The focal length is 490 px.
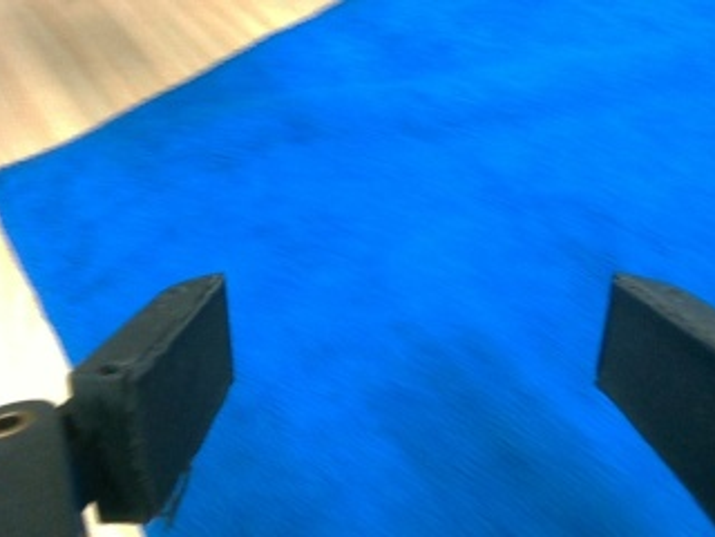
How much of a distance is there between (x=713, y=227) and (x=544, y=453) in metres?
0.094

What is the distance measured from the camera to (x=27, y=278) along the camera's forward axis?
0.169 m

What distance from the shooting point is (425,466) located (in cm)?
13.1

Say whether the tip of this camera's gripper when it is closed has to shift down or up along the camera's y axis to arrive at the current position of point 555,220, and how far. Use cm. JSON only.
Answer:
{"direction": "up", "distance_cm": 2.2}

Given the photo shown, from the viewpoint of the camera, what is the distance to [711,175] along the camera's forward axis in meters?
0.161

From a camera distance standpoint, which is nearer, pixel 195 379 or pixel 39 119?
pixel 195 379

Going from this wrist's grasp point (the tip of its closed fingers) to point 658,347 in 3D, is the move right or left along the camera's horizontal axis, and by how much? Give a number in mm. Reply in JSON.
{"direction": "right", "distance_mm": 36}

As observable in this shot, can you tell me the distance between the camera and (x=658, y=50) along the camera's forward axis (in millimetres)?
189

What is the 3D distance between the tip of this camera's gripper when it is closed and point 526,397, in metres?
0.052

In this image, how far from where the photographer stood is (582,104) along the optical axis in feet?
0.590

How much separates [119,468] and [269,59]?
0.184 m

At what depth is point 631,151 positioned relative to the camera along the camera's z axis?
169 millimetres

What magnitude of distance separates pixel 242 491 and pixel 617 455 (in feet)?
0.333

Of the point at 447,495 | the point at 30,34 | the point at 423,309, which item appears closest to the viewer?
the point at 447,495

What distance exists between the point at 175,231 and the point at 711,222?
0.591ft

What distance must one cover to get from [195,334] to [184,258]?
94 mm

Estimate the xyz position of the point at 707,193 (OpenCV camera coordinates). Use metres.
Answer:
(0.118, -0.025, 0.158)

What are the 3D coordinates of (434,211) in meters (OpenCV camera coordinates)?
(0.027, -0.020, 0.166)

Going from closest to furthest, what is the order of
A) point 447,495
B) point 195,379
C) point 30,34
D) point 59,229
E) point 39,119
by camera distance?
point 195,379 < point 447,495 < point 59,229 < point 39,119 < point 30,34

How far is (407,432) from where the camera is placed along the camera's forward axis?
135mm

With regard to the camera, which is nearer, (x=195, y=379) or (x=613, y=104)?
(x=195, y=379)

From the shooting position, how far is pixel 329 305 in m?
0.154

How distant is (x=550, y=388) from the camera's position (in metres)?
0.136

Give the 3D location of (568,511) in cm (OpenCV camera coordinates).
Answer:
(5.4, 6.2, 12.3)

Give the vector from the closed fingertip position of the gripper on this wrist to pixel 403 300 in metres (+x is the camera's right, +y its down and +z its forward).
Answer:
(0.002, 0.004, 0.041)

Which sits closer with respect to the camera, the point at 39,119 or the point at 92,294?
the point at 92,294
